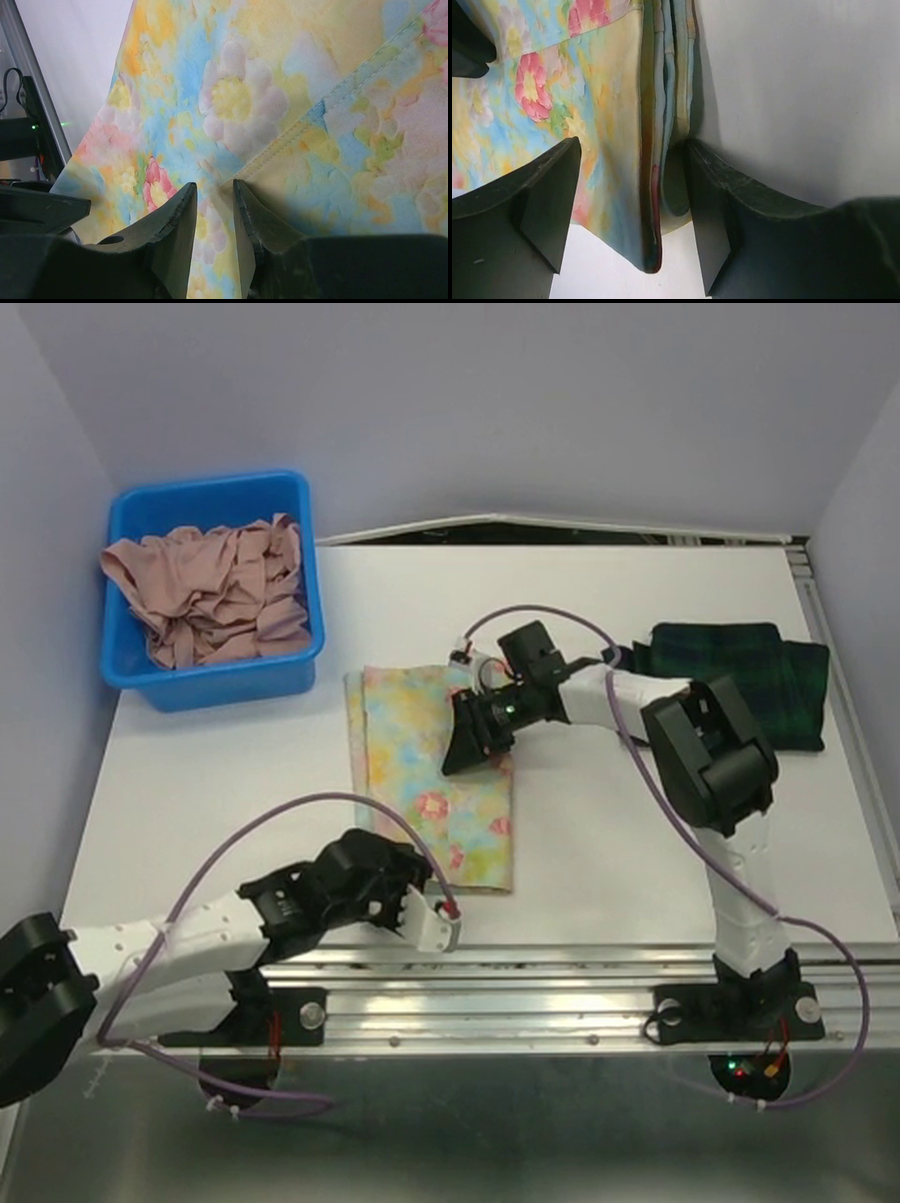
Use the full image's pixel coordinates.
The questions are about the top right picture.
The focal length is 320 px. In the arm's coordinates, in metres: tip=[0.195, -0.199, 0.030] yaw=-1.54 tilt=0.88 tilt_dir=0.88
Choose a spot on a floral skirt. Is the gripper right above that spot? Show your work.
Floral skirt: at (568, 56)
Where the gripper would land: (630, 143)
Offset right in the image ≈ -0.048 m
Offset up in the image ≈ 0.034 m
Image right, in the arm's axes = (cos(yaw), sin(yaw)) = (cos(-1.54), sin(-1.54)) = (0.031, -1.000)
Image up, in the arm's axes = (-sin(yaw), cos(yaw)) = (1.000, 0.031)
Move = offset right × image right + offset up × image up = -0.048 × (0.031, -1.000) + 0.034 × (1.000, 0.031) = (0.033, 0.049) m
Goal = tip + move = (0.195, -0.199) + (0.033, 0.049) = (0.228, -0.150) m
Length of the move = √(0.033² + 0.049²) = 0.059 m
Lined up (within 0.02 m)? 0.059 ≥ 0.02, so no
